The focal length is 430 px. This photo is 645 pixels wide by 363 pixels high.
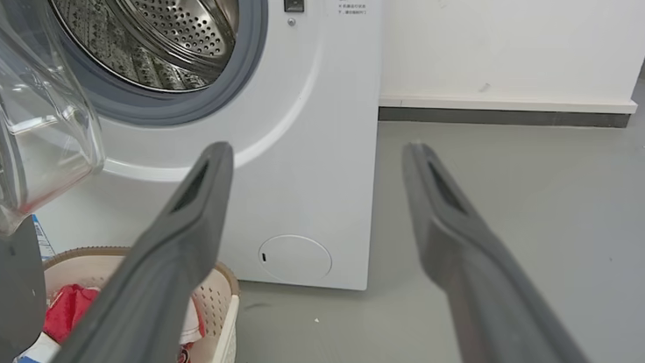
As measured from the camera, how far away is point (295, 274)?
703 millimetres

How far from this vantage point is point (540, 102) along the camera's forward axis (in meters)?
1.11

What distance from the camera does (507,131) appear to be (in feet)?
3.71

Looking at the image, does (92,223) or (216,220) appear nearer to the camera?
(216,220)

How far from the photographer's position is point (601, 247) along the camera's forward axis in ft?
2.67

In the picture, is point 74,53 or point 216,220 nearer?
point 216,220

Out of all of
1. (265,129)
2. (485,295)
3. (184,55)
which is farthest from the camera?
(184,55)

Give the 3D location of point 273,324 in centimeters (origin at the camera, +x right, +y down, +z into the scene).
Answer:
(-7.7, 22.0, 69.8)

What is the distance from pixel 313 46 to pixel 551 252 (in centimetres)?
60.4

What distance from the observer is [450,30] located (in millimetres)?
1011

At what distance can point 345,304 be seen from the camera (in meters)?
0.73

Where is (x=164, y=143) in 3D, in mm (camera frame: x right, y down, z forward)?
(-219, -53, 586)

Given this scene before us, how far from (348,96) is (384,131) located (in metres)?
0.66

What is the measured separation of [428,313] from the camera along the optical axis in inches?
27.98

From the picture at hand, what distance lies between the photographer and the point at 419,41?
40.68 inches

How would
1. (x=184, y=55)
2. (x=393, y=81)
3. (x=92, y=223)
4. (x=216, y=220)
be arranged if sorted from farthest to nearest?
(x=393, y=81) → (x=184, y=55) → (x=92, y=223) → (x=216, y=220)

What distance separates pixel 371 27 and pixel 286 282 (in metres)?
0.44

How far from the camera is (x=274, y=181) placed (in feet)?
1.93

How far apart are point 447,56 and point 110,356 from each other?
1.09 m

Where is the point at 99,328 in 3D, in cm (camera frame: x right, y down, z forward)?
(-3.4, 2.2, 6.8)

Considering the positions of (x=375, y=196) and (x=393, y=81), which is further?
(x=393, y=81)

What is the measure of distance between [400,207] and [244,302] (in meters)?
0.36

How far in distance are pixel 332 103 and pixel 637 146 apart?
0.94m
